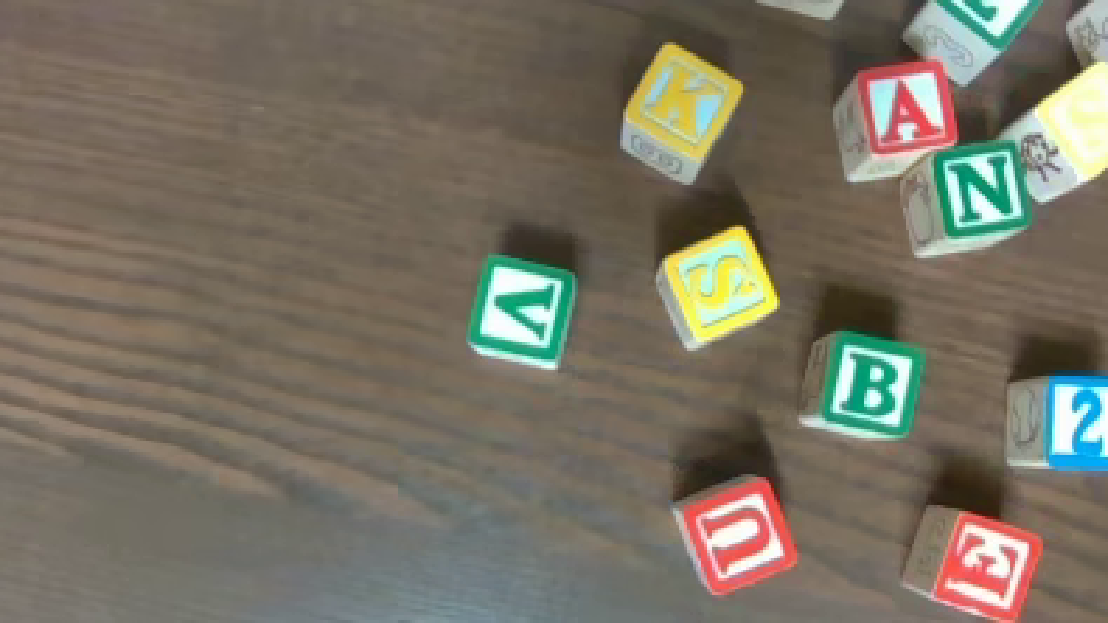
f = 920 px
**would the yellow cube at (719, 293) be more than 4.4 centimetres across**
nope

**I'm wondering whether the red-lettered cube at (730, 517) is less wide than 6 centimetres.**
yep

